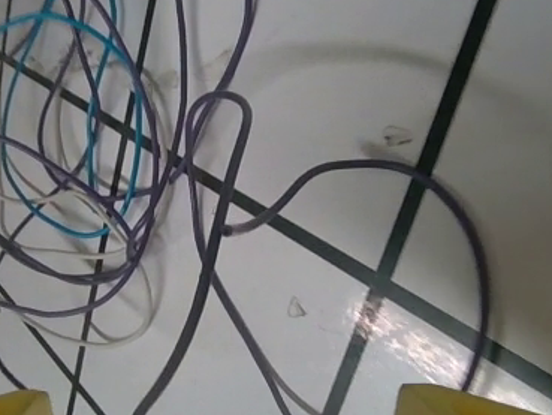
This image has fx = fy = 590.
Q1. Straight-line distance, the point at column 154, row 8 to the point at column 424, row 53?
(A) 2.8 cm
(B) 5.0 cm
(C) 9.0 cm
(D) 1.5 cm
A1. C

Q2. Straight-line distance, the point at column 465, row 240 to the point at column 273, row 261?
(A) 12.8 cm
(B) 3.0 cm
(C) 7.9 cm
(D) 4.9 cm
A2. D

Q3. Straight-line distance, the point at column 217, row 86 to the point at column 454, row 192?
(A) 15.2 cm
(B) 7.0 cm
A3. B

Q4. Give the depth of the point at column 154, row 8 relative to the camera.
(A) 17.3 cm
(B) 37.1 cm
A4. A

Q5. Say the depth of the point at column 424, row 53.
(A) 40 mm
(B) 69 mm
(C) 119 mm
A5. C

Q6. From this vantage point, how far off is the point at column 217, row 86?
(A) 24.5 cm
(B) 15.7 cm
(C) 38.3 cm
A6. B

